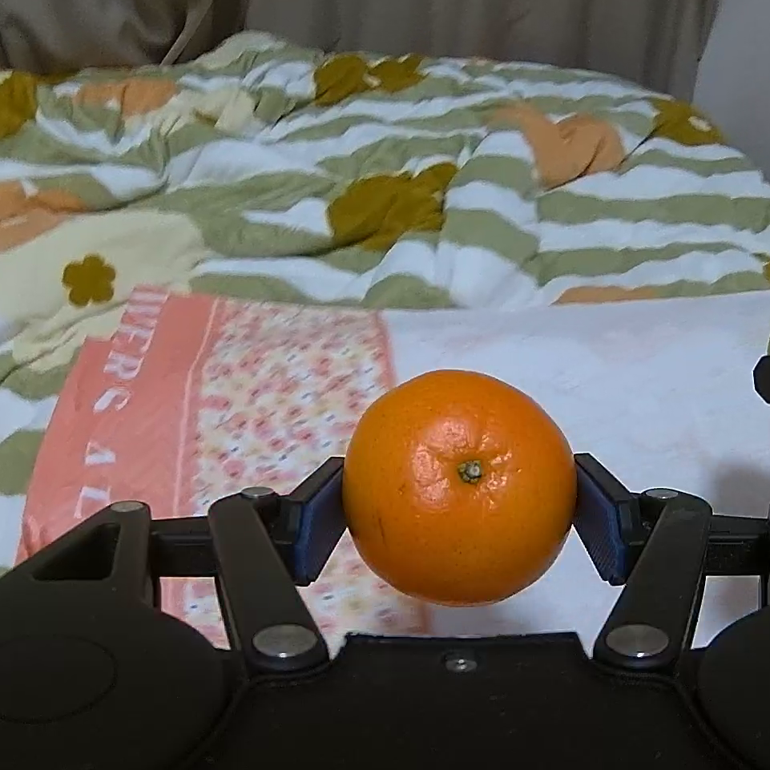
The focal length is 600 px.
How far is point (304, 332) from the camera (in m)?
0.364
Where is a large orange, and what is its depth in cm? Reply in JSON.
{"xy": [459, 485], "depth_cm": 12.1}
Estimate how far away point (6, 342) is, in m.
0.530
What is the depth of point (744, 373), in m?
0.371
